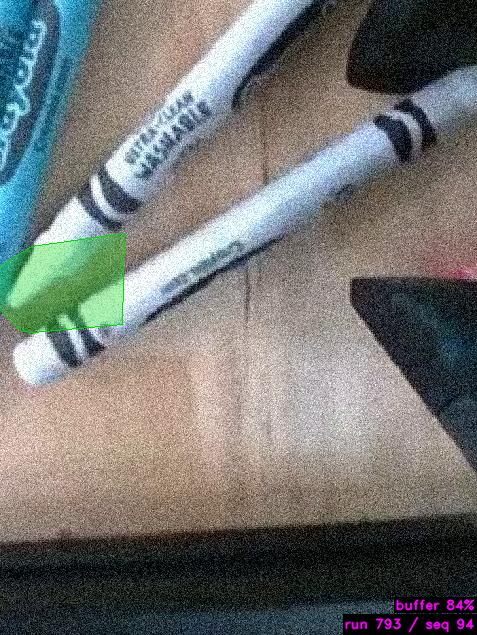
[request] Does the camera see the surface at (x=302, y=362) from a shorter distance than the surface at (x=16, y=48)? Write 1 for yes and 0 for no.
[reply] 0
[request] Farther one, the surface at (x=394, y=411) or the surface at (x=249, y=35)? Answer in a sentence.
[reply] The surface at (x=394, y=411), it's more distant.
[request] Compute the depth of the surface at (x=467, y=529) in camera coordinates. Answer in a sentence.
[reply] It's 12.5 cm away.
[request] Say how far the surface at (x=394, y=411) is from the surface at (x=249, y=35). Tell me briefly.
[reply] Approximately 6.7 cm.
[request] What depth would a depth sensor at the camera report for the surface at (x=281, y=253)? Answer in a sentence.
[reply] The surface at (x=281, y=253) sits about 11.2 cm away.
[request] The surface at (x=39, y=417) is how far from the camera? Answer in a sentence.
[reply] The camera is 12.1 cm from the surface at (x=39, y=417).
